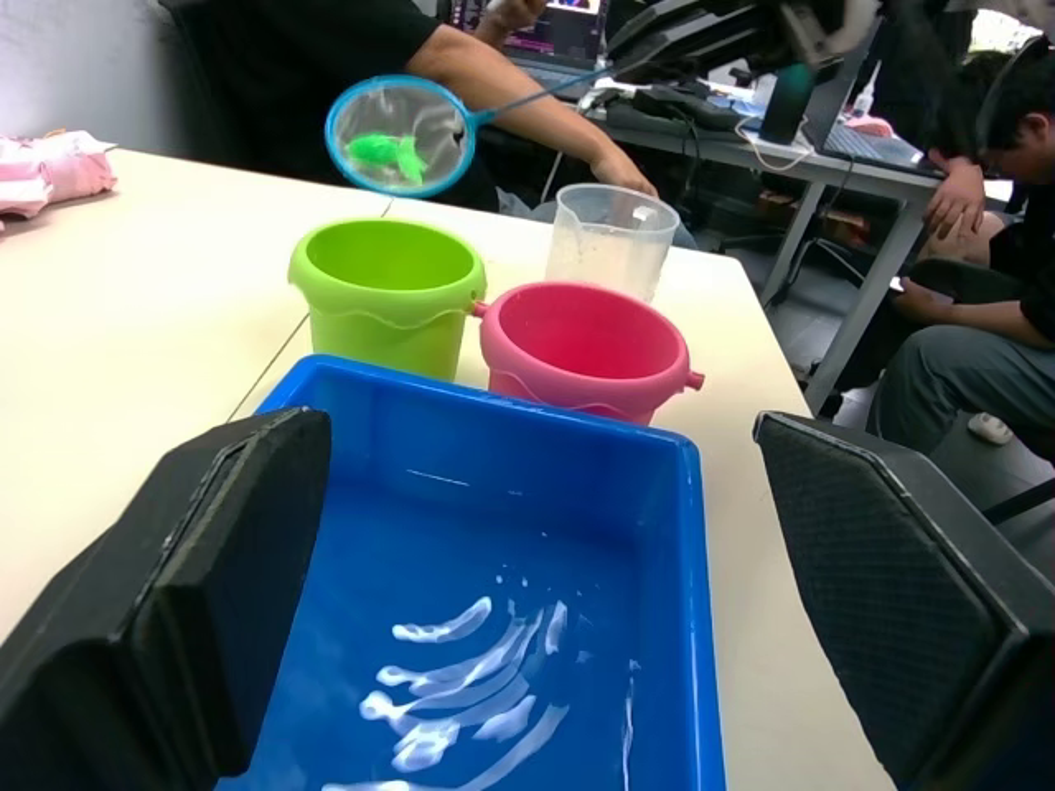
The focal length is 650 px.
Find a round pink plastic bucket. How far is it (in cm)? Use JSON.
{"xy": [581, 346], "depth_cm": 39.5}
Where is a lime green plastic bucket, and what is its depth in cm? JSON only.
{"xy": [426, 272], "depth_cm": 42.6}
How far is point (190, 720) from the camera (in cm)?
6.2
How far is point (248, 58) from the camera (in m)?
0.873
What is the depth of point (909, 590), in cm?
6.5
